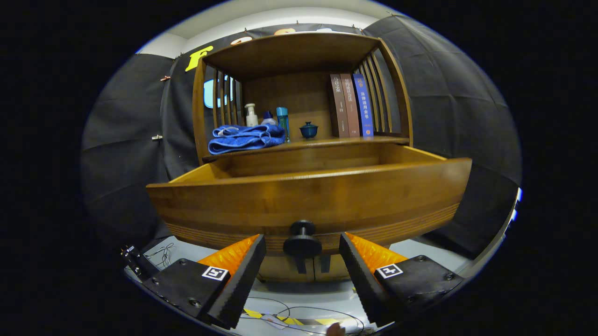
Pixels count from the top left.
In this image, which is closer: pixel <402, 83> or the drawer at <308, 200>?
drawer at <308, 200>
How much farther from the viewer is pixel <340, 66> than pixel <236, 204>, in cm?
31.4
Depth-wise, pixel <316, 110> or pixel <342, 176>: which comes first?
pixel <342, 176>
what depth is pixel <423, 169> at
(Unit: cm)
13.9
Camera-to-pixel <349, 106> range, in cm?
43.9
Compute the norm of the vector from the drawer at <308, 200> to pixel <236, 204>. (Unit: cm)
8.0
